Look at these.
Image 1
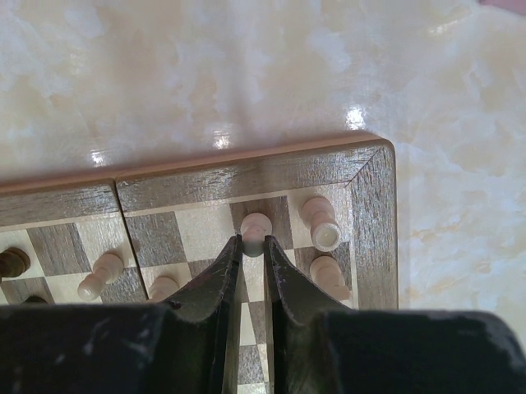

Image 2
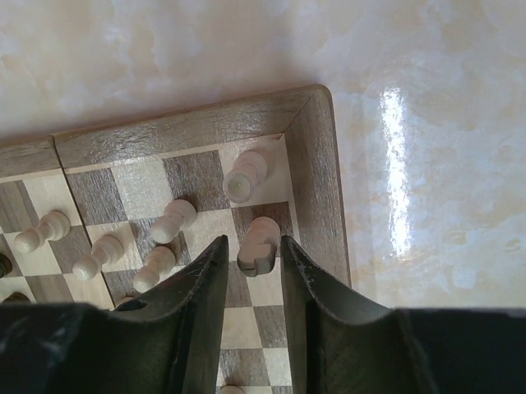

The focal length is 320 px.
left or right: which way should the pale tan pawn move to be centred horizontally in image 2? Right
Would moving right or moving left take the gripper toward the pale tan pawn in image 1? Left
